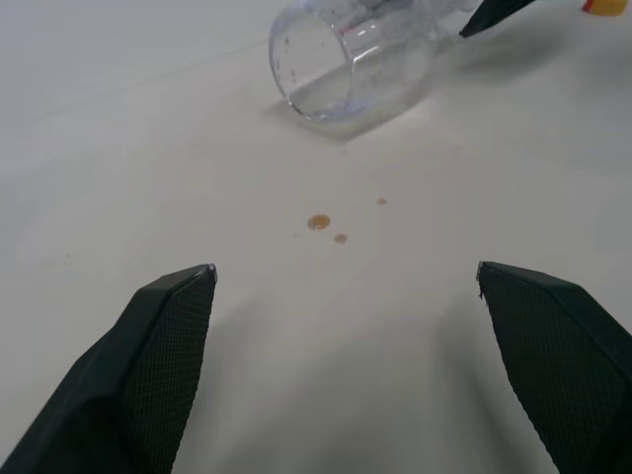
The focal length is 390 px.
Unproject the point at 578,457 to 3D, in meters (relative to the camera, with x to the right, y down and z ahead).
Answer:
(0.045, 0.038, 0.066)

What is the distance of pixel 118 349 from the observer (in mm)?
63

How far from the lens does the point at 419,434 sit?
10.8 centimetres

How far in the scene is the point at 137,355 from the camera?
62mm

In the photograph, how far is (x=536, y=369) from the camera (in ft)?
0.253

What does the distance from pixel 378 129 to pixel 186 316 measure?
0.606ft

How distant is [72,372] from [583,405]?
0.085m

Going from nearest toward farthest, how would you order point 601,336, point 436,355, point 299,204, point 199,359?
point 601,336
point 199,359
point 436,355
point 299,204

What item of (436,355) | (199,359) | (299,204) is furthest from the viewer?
(299,204)

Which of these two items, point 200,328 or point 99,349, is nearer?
point 99,349

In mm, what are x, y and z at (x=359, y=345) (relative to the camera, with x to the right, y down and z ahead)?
(15, 36, 130)

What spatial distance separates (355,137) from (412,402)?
0.158 m

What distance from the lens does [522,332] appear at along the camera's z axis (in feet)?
0.270

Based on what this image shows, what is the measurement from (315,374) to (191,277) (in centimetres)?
5.5

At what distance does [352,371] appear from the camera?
12.3 centimetres

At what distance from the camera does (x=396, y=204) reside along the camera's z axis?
0.613 feet

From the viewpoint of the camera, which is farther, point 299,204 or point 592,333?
point 299,204

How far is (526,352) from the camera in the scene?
0.265ft

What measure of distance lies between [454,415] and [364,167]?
0.134 metres

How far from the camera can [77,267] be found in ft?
0.544

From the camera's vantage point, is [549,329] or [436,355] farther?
[436,355]

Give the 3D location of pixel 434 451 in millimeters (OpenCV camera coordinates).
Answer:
(32, 57, 104)
